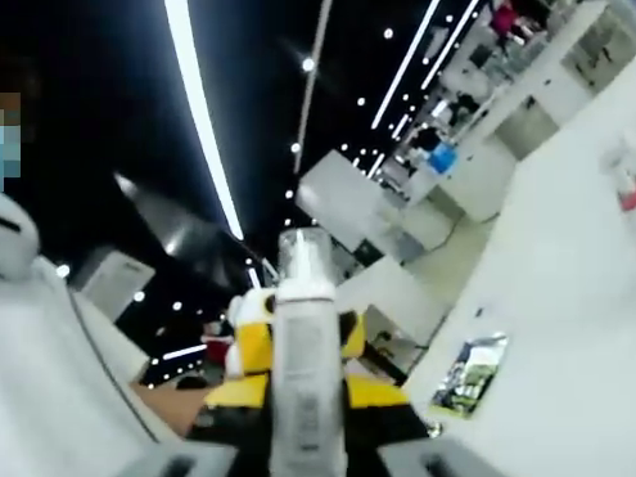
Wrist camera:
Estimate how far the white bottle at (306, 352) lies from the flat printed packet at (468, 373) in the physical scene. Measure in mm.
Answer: 395mm
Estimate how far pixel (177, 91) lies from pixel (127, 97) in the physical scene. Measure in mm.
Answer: 479mm
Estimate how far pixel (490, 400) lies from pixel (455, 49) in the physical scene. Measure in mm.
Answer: 5457mm
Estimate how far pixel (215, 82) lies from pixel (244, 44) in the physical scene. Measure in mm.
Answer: 500mm
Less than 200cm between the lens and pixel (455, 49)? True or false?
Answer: false
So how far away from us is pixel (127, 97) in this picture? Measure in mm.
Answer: 1524mm
